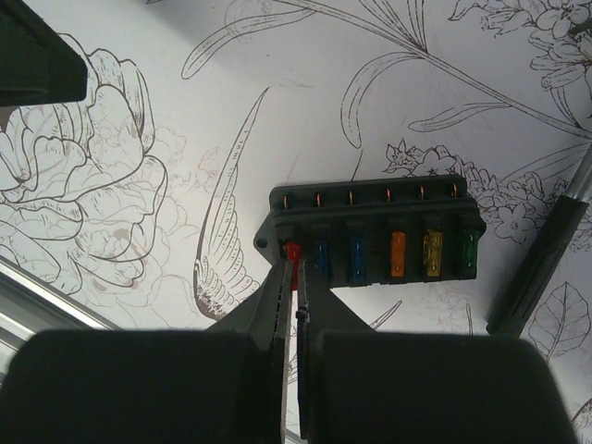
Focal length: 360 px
[request] Which is farther out, the fuse box at 403,230 or the black handle at 512,310?
[reply] the black handle
[request] From the image, estimate how long the fuse box at 403,230 really is. Measure in centimetres.
[reply] roughly 10.5 centimeters
[request] What's the actual width across the fuse box at 403,230 (centimetres)?
[reply] roughly 4.7 centimeters
[request] I want to know how far the red fuse at 292,247 is from the camera. Measure in centimetres.
[reply] roughly 15.6 centimeters
